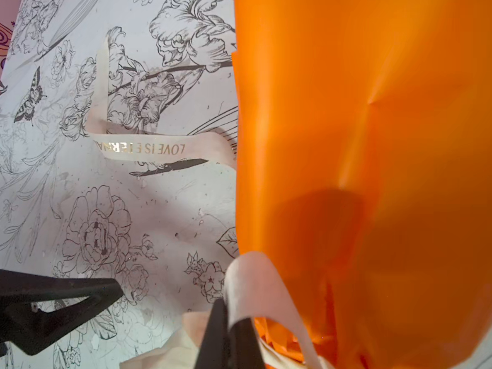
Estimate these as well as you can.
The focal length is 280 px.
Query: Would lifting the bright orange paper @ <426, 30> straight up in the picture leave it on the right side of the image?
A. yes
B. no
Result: A.
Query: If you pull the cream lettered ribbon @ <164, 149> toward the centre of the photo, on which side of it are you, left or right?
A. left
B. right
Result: B.
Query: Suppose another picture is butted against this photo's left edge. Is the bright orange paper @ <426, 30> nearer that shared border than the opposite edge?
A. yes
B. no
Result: B.
